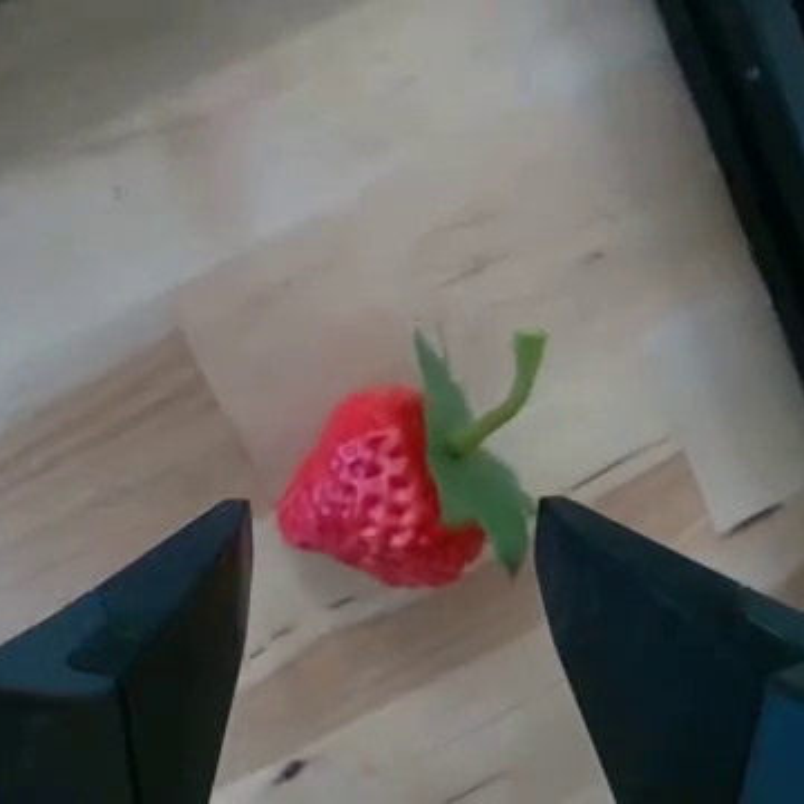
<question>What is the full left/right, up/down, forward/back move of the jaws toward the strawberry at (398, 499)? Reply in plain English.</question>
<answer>Estimate: 0.0 cm right, 0.3 cm up and 0.4 cm forward.</answer>
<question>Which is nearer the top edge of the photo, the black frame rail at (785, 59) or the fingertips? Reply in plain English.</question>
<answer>The black frame rail at (785, 59) is closer to the top edge than the fingertips.</answer>
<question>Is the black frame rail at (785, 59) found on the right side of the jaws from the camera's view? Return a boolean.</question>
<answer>True</answer>
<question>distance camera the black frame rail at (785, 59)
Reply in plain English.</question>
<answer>11.5 cm from the camera.</answer>
